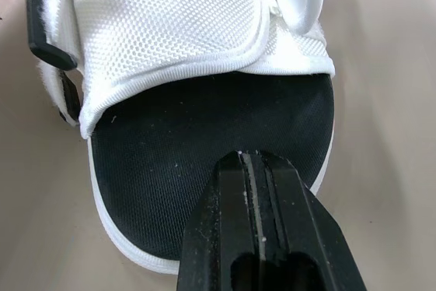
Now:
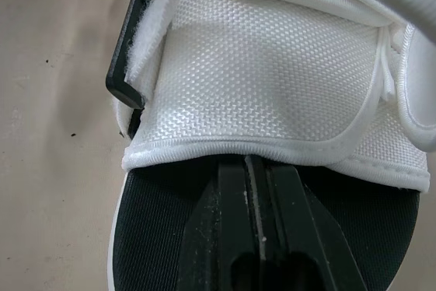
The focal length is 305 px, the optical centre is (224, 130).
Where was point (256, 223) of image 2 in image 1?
on the gripper
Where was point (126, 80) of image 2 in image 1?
moved
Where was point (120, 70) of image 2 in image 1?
moved
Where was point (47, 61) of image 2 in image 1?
hidden
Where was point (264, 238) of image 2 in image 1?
on the gripper
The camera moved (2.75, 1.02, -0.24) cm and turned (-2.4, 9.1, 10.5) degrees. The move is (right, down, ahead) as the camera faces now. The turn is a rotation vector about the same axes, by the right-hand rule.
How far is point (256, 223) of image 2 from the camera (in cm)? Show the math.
In image 1: it moves with the camera, so can't triangulate
Depth ≈ 6.1 cm
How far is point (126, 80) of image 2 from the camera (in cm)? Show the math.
In image 1: it moved, so can't triangulate
Depth ≈ 8.0 cm
